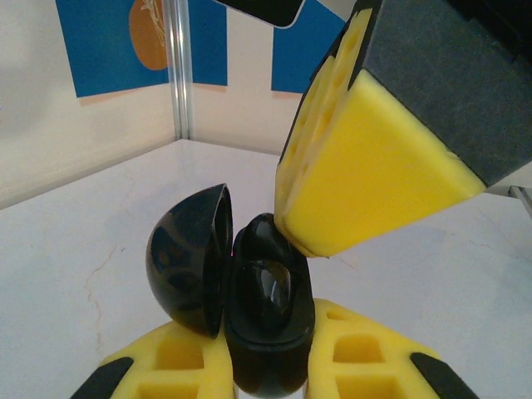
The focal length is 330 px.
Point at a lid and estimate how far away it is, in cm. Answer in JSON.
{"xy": [191, 240], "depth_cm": 6.6}
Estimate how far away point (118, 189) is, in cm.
53.3
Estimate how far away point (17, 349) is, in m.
0.262
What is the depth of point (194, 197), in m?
0.079
